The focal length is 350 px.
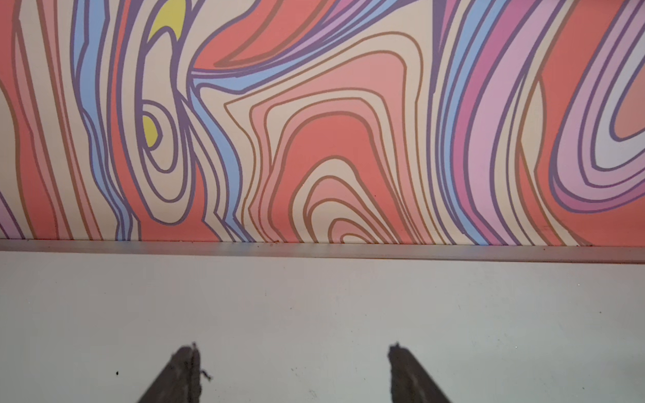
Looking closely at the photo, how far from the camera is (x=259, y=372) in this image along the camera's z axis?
12.20 inches

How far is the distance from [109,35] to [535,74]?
0.369 meters

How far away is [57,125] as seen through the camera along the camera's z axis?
11.73 inches

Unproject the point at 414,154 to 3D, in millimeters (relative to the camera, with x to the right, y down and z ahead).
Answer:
(94, -48, 368)

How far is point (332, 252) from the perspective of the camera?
0.420 metres

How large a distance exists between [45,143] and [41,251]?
0.136 m

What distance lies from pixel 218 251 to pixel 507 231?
353mm

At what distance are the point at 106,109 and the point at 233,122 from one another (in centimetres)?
11.5

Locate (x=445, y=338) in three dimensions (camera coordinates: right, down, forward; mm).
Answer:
(115, 120, 355)

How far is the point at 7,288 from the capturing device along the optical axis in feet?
1.062

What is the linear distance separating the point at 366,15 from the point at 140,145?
0.237 metres

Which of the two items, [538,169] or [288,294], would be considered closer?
[288,294]

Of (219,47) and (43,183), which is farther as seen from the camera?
(43,183)

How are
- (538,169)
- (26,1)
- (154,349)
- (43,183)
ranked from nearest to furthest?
(26,1) < (154,349) < (43,183) < (538,169)

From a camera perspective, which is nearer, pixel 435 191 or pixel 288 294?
pixel 288 294

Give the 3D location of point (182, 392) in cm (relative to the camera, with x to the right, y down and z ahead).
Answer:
(-3.3, 4.2, 8.3)

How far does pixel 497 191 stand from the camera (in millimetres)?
411

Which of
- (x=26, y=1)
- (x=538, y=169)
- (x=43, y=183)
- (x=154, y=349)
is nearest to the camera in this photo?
(x=26, y=1)

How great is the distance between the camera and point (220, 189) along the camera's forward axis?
1.210 ft

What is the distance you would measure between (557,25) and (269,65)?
0.242 meters

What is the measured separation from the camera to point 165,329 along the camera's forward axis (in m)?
0.322

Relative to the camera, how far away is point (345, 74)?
304 mm

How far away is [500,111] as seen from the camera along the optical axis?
1.132 feet
